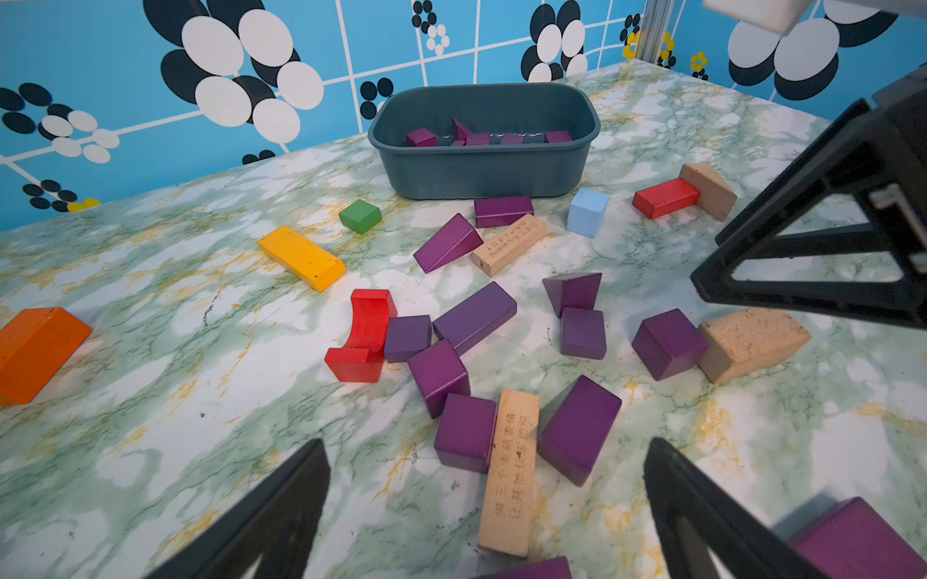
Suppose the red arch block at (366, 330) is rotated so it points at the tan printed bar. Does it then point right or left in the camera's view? right
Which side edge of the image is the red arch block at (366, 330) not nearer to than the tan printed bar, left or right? right
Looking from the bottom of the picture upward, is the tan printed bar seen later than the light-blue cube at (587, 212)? no
